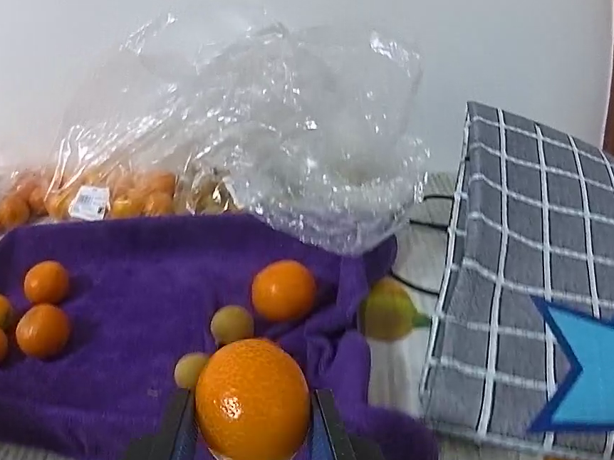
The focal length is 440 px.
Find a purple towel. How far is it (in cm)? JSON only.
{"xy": [150, 283], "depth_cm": 35.6}
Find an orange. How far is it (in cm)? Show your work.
Location: (253, 398)
Endpoints: (195, 406), (309, 406)
Apparent size = 309 - 195 = 114 px
Physical size ≈ 2.9 cm
Distance from the camera = focal length * physical size / apparent size = 440 * 2.9 / 114 = 11.2 cm
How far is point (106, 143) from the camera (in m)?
0.461
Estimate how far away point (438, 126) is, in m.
0.464
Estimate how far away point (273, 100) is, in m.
0.357
